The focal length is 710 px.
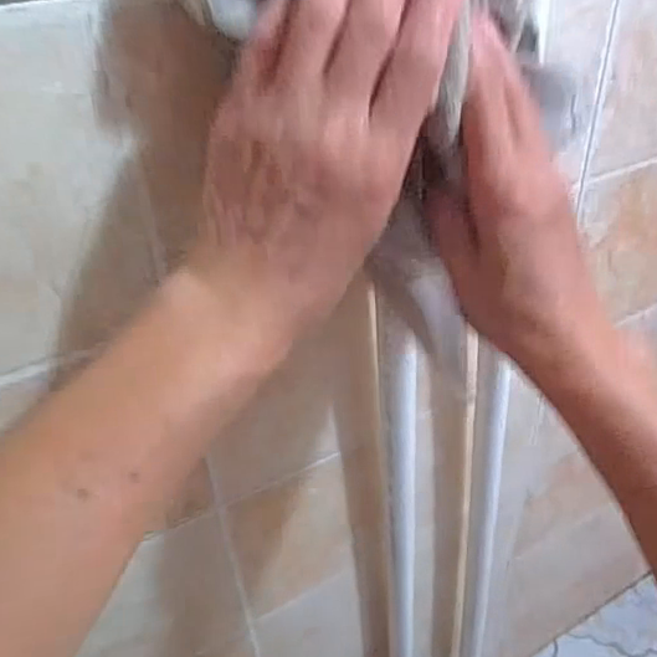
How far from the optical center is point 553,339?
1.001 feet

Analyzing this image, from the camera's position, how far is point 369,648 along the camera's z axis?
66.6cm

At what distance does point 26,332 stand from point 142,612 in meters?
0.23

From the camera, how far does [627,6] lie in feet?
1.45

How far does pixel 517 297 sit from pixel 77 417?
18.3cm

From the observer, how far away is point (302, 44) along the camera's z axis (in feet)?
0.91

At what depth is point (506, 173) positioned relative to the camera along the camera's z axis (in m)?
0.30

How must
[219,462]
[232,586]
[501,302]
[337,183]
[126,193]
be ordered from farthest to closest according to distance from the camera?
1. [232,586]
2. [219,462]
3. [126,193]
4. [501,302]
5. [337,183]

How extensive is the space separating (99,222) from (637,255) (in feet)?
1.39

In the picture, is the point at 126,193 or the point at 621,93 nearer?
the point at 126,193

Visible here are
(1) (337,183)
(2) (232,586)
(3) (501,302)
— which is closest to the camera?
(1) (337,183)

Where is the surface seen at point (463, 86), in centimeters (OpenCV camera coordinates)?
(5.6, -9.7, 30.1)

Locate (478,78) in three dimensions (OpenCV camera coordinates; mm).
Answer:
(63, -101, 304)

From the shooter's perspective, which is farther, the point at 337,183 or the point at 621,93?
the point at 621,93

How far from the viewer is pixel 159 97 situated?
33.1 cm

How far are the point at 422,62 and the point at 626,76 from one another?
0.26 meters

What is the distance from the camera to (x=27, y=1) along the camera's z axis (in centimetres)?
29.3

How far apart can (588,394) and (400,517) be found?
28.0cm

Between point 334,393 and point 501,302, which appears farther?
point 334,393

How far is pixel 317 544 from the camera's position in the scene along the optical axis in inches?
21.44

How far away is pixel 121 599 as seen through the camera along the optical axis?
0.47 m

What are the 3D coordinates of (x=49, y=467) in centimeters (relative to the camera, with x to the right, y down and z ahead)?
(-9.4, 4.8, 24.7)

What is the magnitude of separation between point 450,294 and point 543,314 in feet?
0.14
